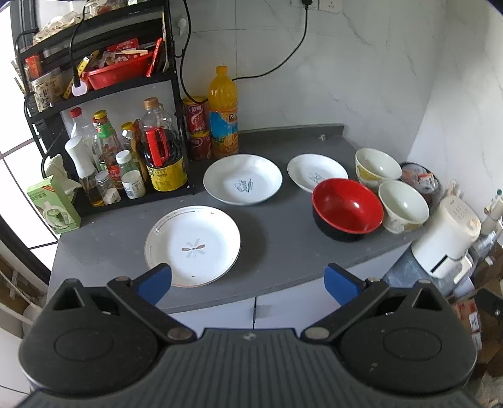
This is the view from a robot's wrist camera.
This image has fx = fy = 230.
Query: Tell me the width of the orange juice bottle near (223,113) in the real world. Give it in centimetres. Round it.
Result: Close to 8 cm.
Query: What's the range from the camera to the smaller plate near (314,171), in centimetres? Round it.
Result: The camera is 68 cm from the smaller plate near (314,171).
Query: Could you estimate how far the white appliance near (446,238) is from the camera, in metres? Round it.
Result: Close to 0.58 m.
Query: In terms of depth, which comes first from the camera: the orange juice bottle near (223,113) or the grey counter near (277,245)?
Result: That's the grey counter.
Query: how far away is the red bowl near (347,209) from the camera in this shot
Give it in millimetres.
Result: Somewhere near 543 mm.
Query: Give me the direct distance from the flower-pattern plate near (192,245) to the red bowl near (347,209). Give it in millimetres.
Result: ~378 mm
